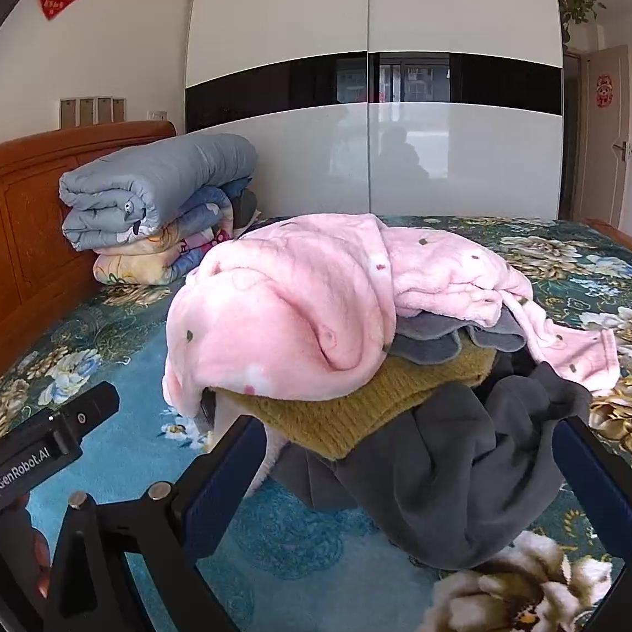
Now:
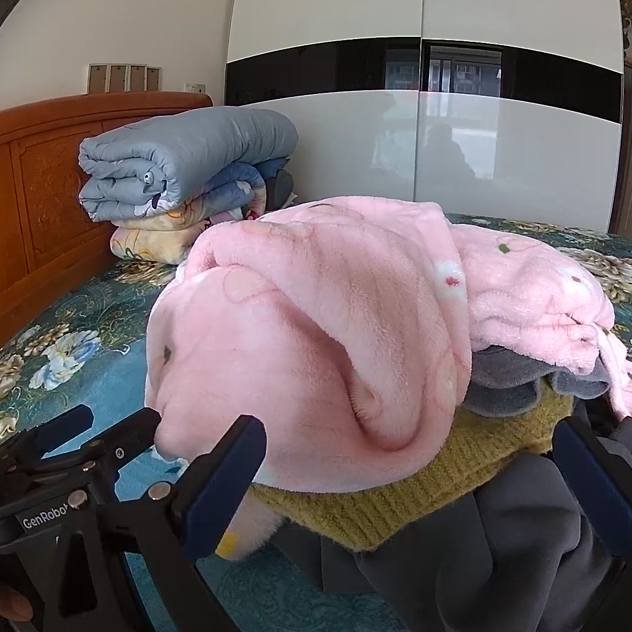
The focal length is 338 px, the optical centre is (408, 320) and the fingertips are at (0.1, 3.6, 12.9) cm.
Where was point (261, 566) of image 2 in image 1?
[265, 500]
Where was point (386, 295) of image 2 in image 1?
[334, 276]
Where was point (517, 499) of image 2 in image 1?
[444, 413]
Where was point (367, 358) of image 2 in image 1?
[325, 313]
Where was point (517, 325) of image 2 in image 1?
[430, 293]
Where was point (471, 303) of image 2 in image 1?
[394, 279]
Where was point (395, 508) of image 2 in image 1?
[355, 422]
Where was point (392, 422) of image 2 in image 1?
[343, 351]
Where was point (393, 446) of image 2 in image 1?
[345, 367]
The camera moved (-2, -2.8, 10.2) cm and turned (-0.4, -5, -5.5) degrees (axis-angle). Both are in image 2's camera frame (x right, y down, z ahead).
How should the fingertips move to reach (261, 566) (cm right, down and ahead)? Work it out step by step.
Match in image 1: (265, 500)
Lens distortion: too large to triangulate
Estimated depth ≈ 19.6 cm
Right of the camera ≈ -11.7 cm
Down from the camera ≈ 19.5 cm
Offset = (right, down, depth) − fingertips = (-11.7, 19.5, 19.6) − (0.1, 3.6, 12.9) = (-11.8, 15.9, 6.7) cm
Would closing now pinch that exact spot? no
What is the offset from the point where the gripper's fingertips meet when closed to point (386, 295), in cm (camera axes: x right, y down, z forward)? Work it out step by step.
Match in image 1: (334, 276)
Lens distortion: small
With the camera's turn undone = (334, 276) rotated by (0.4, 5, 5.5) degrees = (369, 269)
Parallax in y = 269 − 295 = -26 px
Pixels from centre = 269 − 320 = -51 px
Depth = (focal length × move down − pixels from centre × move ahead) / parallax = (338 × (-2.8) − (-51) × 10.2) / (-26) = (-946.4 − (-520.2)) / (-26) = -426.2 / (-26) = 16.4 cm
Right of the camera = (x − centre x) × depth / focal length = (386 − 408) × 16.4 / 338 = -1.1 cm
Down from the camera = (y − centre y) × depth / focal length = (295 − 320) × 16.4 / 338 = -1.2 cm
Offset = (right, down, depth) − fingertips = (-1.1, -1.2, 16.4) − (0.1, 3.6, 12.9) = (-1.2, -4.8, 3.5) cm
Would closing now pinch that exact spot? no
